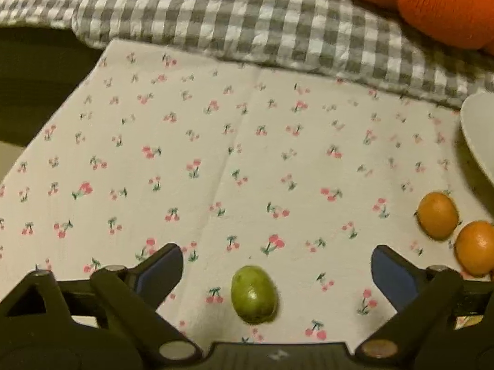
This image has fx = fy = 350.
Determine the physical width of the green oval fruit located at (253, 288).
The green oval fruit located at (253, 288) has a width of 2.7 cm.
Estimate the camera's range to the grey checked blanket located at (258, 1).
From the lens, the grey checked blanket is about 36.9 cm away.
